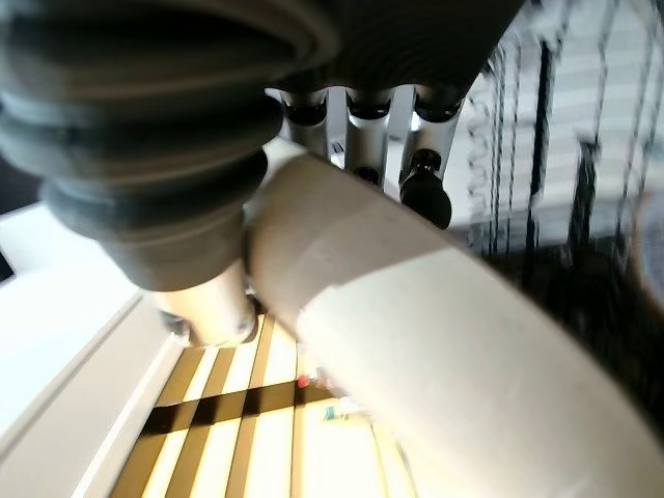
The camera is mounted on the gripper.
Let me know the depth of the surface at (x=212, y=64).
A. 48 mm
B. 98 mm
A.

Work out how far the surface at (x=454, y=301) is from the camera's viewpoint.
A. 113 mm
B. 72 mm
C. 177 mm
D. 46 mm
B.

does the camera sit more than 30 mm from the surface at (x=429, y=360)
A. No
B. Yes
B.

